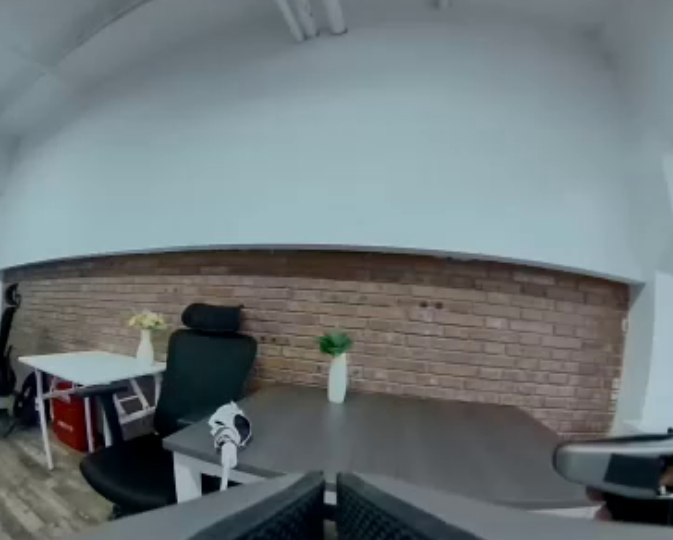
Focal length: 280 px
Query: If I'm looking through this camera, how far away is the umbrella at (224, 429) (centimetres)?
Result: 55.3 centimetres
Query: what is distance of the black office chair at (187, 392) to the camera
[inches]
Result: 45.4 inches
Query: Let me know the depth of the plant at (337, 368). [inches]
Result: 42.2 inches
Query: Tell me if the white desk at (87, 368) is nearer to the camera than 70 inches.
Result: yes
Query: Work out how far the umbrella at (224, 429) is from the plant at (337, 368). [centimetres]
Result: 58.6 centimetres
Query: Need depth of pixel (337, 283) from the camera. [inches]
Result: 54.5 inches
